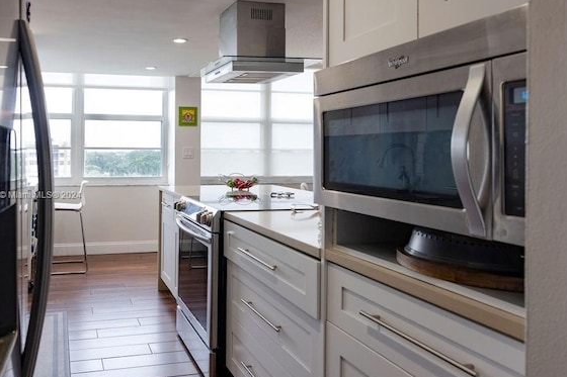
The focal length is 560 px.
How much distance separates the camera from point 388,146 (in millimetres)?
1385

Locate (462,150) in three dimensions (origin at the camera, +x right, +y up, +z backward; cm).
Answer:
(32, 7, -100)

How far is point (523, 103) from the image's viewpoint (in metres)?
0.96

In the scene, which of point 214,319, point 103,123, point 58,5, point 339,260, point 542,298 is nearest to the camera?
point 542,298

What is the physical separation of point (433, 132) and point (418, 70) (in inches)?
5.5

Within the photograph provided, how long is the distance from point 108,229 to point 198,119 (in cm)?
163

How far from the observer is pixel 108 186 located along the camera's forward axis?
6.37 metres

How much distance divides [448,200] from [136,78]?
5.92m

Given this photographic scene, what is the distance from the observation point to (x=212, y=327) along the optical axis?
269 centimetres

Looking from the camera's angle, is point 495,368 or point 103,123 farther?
point 103,123

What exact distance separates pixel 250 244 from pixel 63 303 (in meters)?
2.51

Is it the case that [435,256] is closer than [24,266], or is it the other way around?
[24,266]

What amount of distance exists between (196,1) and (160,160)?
368 centimetres

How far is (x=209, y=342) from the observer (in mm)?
2705

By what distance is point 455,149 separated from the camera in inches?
40.1

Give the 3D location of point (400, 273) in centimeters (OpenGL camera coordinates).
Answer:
(27, -20, -130)

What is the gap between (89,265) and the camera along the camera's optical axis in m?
5.70

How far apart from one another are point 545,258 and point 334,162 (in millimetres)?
1065

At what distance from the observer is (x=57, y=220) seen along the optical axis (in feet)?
20.3

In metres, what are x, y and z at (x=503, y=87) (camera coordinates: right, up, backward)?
(0.38, 0.18, -0.99)

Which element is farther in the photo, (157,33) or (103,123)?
(103,123)

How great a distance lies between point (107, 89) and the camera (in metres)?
6.44

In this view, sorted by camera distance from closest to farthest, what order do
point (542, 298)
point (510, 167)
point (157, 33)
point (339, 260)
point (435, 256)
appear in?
point (542, 298) → point (510, 167) → point (435, 256) → point (339, 260) → point (157, 33)
